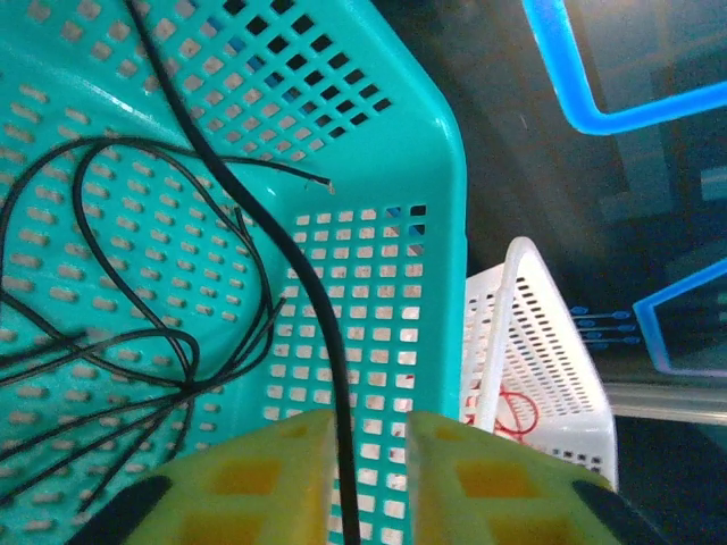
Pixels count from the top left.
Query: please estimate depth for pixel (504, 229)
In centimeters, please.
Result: I'd estimate 39 centimeters.
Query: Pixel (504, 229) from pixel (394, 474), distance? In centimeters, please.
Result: 26 centimeters
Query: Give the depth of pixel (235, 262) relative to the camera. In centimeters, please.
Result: About 23 centimeters.
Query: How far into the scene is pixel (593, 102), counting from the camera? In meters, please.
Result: That's 0.26 meters.
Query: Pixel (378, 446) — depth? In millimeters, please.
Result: It's 198 millimeters away.
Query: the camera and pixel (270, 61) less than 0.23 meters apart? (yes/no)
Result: Yes.
